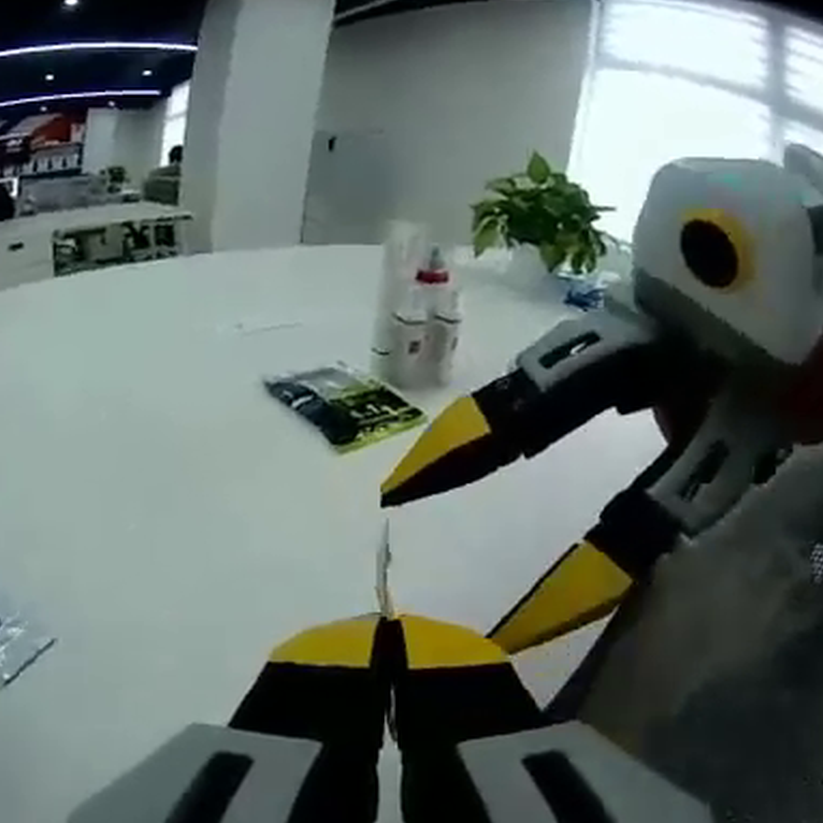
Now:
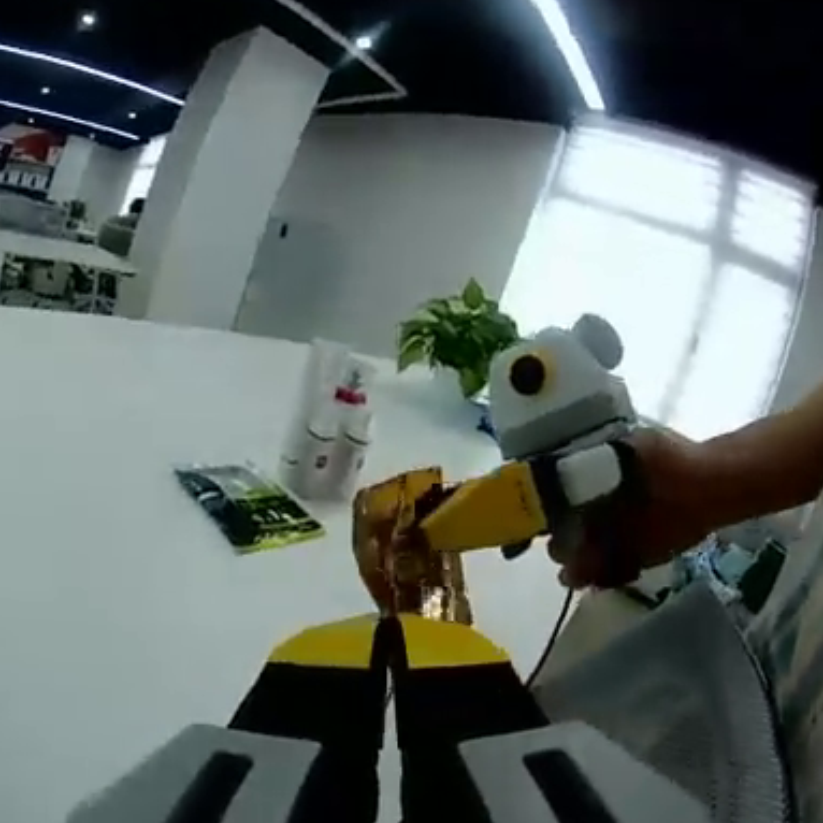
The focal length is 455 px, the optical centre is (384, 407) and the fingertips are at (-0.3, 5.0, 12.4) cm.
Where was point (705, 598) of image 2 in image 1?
out of view
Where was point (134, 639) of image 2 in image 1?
[238, 560]
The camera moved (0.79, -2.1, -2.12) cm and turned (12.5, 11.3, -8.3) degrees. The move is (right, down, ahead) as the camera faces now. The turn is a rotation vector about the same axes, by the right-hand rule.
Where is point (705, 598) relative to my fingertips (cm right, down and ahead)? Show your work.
Same point in image 1: out of view, so can't triangulate
Depth ≈ 23.0 cm
Right of the camera ≈ 21.8 cm
Down from the camera ≈ 13.0 cm
From the fingertips = (right, down, depth) − fingertips = (21.8, 13.0, 23.0) − (-0.3, 5.0, 12.4) = (22.1, 8.0, 10.6) cm
Is that point where the fingertips would close? no
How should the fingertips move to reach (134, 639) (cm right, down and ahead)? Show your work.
Same point in image 1: (238, 560)
Lens distortion: too large to triangulate
Depth ≈ 23.6 cm
Right of the camera ≈ -16.3 cm
Down from the camera ≈ 15.2 cm
From the fingertips = (right, down, depth) − fingertips = (-16.3, 15.2, 23.6) − (-0.3, 5.0, 12.4) = (-16.0, 10.2, 11.2) cm
Is that point where the fingertips would close? no
